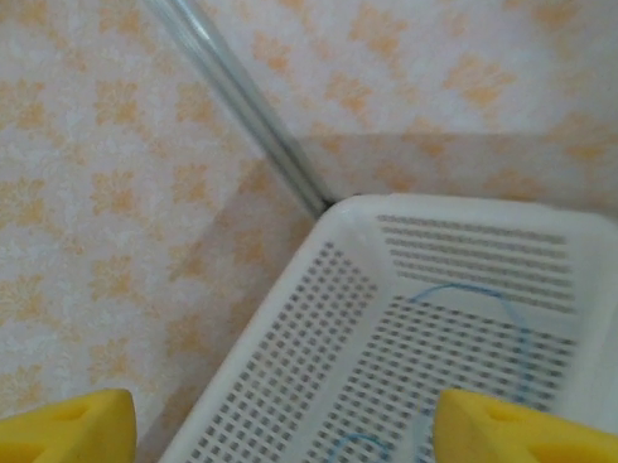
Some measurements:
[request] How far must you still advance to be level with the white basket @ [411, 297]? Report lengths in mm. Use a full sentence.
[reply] The white basket @ [411, 297] lies ahead of the gripper tips, along the gripper axis, by 343 mm.
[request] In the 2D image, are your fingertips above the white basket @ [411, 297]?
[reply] No.
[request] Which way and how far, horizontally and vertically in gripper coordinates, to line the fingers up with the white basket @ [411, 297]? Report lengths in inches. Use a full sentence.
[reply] In the end effector's frame, pointing the fingers straight at the white basket @ [411, 297] calls for a shift of 5.0 in right and 8.1 in down.
